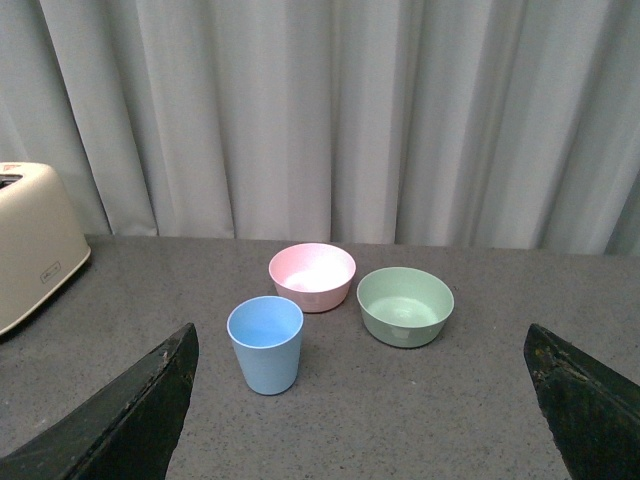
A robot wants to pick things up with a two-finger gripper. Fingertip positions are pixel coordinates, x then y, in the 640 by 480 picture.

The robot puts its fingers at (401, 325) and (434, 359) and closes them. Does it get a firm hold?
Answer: Yes

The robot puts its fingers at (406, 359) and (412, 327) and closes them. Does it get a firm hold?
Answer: Yes

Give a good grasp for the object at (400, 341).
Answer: [[366, 352], [375, 313]]

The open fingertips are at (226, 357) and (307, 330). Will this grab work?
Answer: Yes

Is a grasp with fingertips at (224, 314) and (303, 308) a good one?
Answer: No

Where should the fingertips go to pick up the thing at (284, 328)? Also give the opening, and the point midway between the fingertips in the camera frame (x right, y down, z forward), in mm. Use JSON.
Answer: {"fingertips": [[223, 346], [309, 335]], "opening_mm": 90, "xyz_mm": [-56, 101, 417]}

